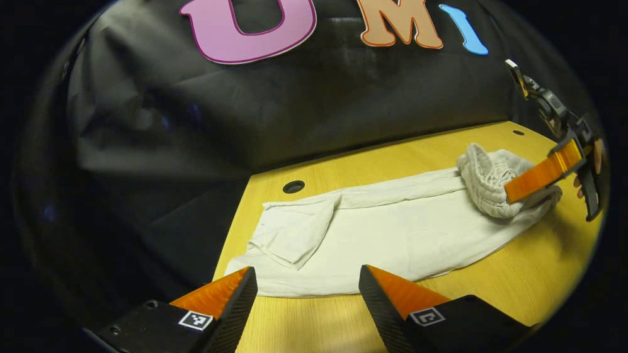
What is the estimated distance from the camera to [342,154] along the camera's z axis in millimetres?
554

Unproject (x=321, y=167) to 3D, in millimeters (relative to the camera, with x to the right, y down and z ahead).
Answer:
(20, -28, 515)

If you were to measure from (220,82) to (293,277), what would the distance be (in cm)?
43.1

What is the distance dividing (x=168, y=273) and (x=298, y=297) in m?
0.511

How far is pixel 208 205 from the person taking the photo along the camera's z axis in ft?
1.657

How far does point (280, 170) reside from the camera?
55.1 centimetres

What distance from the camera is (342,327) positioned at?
147 millimetres

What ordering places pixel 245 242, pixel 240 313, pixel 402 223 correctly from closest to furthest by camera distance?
pixel 240 313 → pixel 402 223 → pixel 245 242

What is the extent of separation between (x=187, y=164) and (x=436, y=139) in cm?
70.2

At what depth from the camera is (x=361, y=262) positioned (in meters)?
0.221

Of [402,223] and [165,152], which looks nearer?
[402,223]

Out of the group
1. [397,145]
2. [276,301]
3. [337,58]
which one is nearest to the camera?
[276,301]

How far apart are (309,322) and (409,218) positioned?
8.15 inches

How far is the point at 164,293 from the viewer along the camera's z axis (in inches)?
14.34

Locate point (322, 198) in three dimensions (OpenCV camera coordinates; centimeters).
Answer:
(1.7, 4.7, 37.4)

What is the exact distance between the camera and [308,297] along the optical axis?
193 mm

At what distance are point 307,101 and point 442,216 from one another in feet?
1.245

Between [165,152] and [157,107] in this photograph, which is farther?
[165,152]

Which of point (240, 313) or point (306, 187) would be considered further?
point (306, 187)

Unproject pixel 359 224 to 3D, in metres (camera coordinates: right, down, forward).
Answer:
(0.069, 0.080, 0.285)

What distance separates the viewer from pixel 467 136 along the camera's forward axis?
0.498m

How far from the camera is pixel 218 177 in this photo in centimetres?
49.4

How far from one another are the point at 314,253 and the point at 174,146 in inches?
16.47
